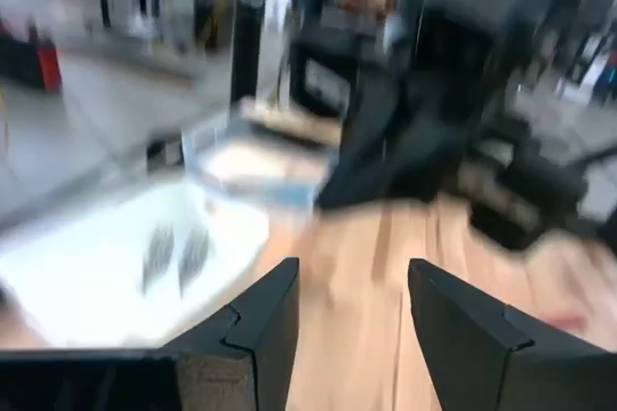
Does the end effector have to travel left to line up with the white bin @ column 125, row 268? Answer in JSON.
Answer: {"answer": true}
